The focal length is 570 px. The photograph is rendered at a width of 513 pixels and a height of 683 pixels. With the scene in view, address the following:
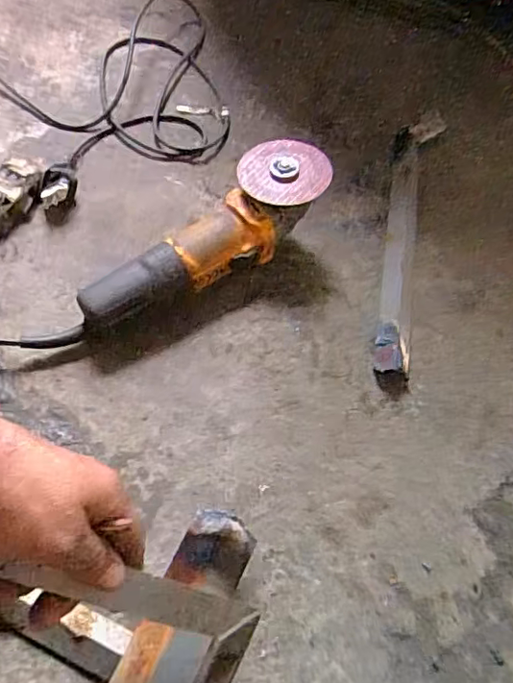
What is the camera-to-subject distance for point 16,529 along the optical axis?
27.8 cm

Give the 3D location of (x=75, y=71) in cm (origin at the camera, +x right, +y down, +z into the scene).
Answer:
(-25.5, -38.1, 81.6)

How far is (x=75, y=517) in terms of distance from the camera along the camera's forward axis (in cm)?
29.4

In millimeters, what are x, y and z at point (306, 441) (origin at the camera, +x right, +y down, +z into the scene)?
(47, 93, 531)

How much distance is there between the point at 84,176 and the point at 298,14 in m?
0.429

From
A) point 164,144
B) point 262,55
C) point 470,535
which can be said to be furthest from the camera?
point 262,55

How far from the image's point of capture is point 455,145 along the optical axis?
2.438 ft

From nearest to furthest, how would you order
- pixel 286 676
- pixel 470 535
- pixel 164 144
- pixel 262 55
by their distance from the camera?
1. pixel 286 676
2. pixel 470 535
3. pixel 164 144
4. pixel 262 55

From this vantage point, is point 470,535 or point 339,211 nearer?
point 470,535

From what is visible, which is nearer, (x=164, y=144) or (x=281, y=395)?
(x=281, y=395)

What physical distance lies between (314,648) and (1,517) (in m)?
0.285

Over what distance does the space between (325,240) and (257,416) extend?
0.790 feet

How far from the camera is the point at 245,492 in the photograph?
0.502 metres

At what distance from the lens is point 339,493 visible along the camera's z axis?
1.662ft

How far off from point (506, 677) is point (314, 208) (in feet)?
1.674

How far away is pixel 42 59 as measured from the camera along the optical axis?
0.831m

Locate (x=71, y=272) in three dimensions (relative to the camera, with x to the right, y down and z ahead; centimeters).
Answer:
(-19.8, -7.4, 61.8)

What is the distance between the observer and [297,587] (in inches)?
18.28

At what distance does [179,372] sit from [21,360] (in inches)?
5.89

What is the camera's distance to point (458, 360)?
1.972 feet

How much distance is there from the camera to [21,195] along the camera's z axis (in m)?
0.642

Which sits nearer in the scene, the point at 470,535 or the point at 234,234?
the point at 470,535

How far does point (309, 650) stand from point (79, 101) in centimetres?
70.6
